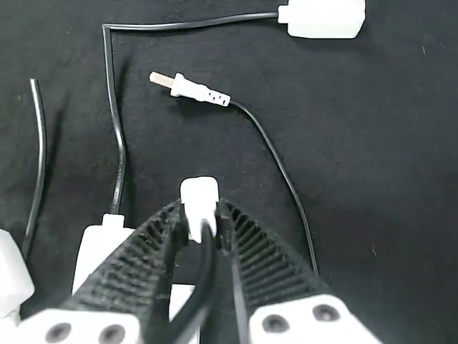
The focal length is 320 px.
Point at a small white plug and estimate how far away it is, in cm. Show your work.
Position in the image: (198, 201)
Edge pixels: (185, 211), (216, 208)
Size in the image = sqrt((216 - 185)**2 + (211 - 208)**2) = 31 px
Actual size ~ 1.3 cm
Depth = focal length * actual size / size in the image = 320 * 1.3 / 31 = 13.4 cm
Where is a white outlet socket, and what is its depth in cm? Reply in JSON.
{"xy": [322, 18], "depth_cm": 21.9}
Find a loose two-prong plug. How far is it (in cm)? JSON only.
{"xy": [189, 87], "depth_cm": 20.7}
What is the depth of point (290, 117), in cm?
21.7
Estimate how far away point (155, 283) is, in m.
0.088
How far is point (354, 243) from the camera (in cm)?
19.6
